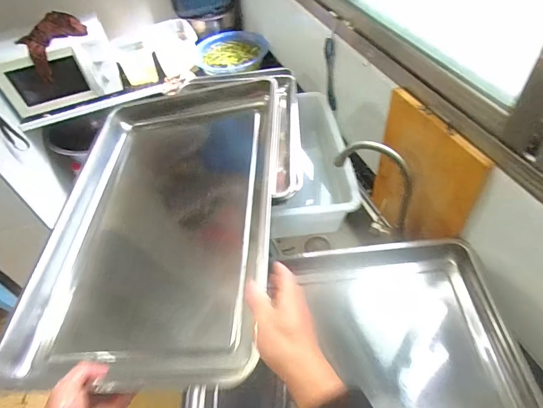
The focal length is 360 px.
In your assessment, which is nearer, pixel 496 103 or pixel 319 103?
pixel 496 103

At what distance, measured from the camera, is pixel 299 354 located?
348 mm

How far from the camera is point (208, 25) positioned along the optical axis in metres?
1.46

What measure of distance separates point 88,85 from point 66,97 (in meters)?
0.10

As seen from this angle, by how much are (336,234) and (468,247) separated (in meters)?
0.51

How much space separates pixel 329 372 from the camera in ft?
1.10

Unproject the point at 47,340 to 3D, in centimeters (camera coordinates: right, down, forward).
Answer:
(-33.9, 20.5, 54.9)

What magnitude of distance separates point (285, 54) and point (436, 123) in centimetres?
75.4

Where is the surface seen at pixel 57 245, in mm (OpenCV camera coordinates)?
(-365, 71, 617)

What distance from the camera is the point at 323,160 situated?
1072mm

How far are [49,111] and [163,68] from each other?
43.1cm

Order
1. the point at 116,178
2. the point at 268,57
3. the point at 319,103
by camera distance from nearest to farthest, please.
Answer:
the point at 116,178, the point at 319,103, the point at 268,57

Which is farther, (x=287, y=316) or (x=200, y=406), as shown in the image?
(x=200, y=406)

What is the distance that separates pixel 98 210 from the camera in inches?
26.36

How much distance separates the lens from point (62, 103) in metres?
1.29

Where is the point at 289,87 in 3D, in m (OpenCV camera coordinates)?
(0.052, -0.336, 1.052)

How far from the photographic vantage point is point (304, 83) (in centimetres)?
124.7

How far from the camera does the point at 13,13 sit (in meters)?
1.07

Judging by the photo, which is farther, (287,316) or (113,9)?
(113,9)

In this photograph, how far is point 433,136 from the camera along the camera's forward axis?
2.309ft

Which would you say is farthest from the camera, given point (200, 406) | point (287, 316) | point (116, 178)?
point (116, 178)

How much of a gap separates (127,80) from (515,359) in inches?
55.47

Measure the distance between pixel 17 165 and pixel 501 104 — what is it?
1328 millimetres
